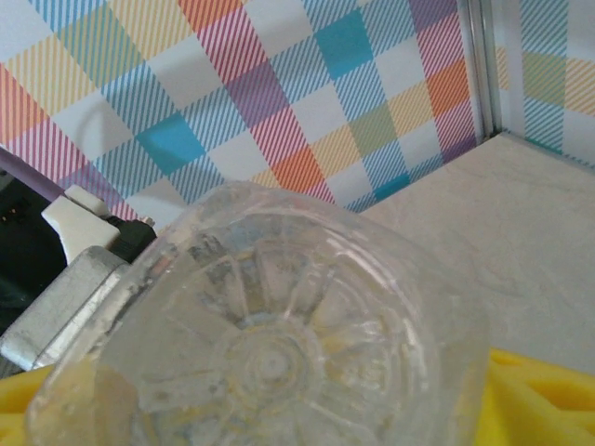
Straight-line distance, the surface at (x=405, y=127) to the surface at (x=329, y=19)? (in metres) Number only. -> 0.268
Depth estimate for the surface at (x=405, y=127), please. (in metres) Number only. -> 0.751
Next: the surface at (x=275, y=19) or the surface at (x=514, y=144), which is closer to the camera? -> surface at (x=275, y=19)
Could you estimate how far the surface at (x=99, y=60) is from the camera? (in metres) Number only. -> 0.546
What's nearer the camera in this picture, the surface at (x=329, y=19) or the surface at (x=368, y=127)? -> surface at (x=329, y=19)
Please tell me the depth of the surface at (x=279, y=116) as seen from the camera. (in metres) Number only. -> 0.664
